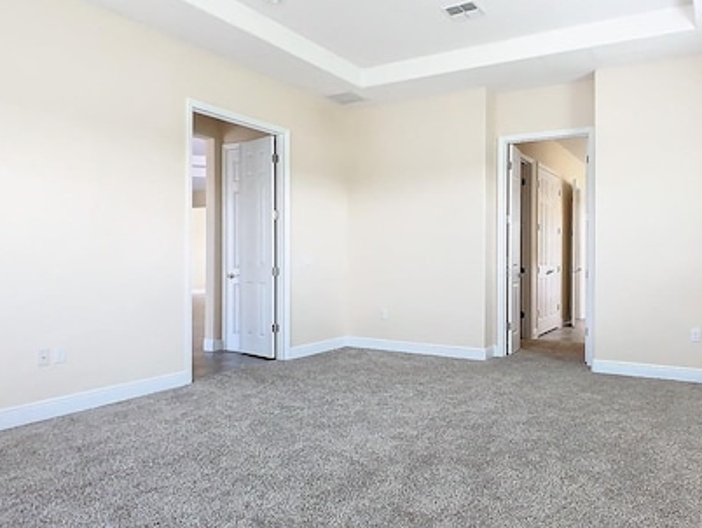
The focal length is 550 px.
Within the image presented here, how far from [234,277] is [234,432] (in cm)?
303

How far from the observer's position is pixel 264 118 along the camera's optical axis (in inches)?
213

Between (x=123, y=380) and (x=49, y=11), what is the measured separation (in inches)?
102

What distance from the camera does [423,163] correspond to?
5972 mm

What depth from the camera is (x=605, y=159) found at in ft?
15.9

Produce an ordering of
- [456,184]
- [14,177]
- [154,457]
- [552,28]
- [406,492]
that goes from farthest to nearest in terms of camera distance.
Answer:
[456,184]
[552,28]
[14,177]
[154,457]
[406,492]

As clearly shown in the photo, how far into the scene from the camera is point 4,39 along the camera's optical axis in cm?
349

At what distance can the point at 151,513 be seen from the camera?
2325 mm

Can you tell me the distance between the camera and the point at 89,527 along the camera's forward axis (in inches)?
87.3

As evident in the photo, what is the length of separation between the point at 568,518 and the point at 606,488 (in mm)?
391

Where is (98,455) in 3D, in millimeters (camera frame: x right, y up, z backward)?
(-1350, -1029, -3024)

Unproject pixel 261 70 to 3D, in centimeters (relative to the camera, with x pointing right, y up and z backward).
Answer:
(-84, 182, -520)

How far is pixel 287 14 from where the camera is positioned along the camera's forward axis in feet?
14.4

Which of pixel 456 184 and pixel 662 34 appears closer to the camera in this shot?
pixel 662 34

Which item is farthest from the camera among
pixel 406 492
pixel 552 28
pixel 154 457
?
pixel 552 28

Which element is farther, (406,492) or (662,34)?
(662,34)

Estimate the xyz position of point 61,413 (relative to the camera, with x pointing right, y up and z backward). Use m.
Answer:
(-1.93, -1.00, -3.78)

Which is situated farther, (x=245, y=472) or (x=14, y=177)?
(x=14, y=177)

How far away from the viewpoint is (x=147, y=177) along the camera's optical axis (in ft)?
14.3

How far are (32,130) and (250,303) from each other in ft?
9.47

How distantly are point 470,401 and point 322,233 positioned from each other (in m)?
2.82

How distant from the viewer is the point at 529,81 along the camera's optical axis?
5338 mm

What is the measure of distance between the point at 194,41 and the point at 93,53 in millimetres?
847
